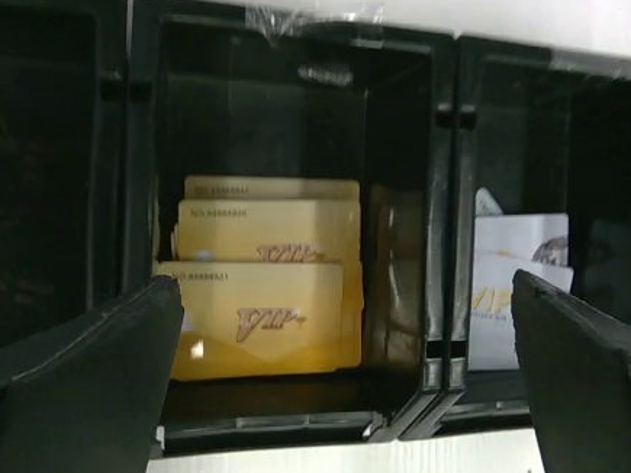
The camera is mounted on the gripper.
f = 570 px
**To keep a tool well away from the orange-tan credit card at column 256, row 317, on which side of the white VIP credit card at column 530, row 237 should it wait, right or left in the image?**
Right.

**If the orange-tan credit card at column 256, row 317 is struck on the side facing away from the white VIP credit card at column 530, row 237, which way does it get knocked from the camera's view, left or right?**
Right.

**If the image were displayed upside down on a monitor, which of the orange-tan credit card at column 256, row 317 or the white VIP credit card at column 530, row 237 would a viewer see further down the screen?**
The white VIP credit card.

